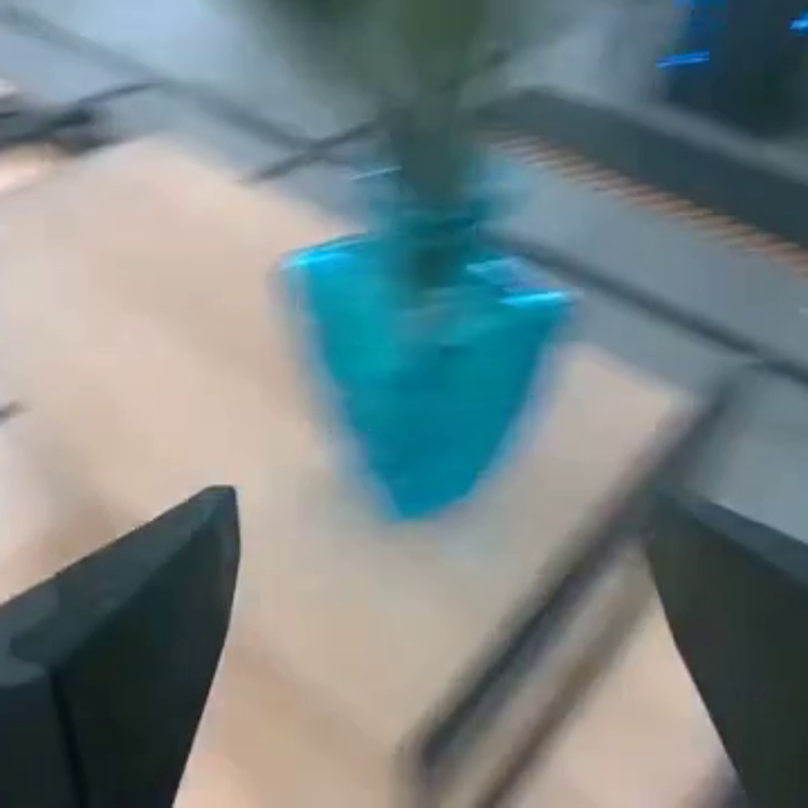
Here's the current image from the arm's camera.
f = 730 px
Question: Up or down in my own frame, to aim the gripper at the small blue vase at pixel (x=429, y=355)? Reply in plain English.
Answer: It's down in the gripper's frame.

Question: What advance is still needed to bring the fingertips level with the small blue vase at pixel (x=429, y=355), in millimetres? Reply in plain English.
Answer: Roughly 155 mm ahead of the tips.

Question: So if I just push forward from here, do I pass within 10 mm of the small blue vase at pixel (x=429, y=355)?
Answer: No.

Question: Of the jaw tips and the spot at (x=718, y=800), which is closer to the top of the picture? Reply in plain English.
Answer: The jaw tips are closer to the top edge than the spot at (x=718, y=800).

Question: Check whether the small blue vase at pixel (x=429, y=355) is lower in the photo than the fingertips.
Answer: No.

